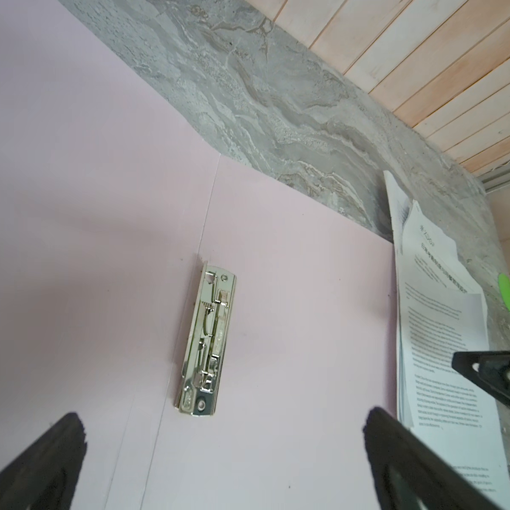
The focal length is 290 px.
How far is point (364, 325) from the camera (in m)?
0.304
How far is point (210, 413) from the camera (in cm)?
19.6
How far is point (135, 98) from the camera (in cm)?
23.6
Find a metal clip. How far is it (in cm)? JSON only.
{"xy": [196, 402], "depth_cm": 19.3}
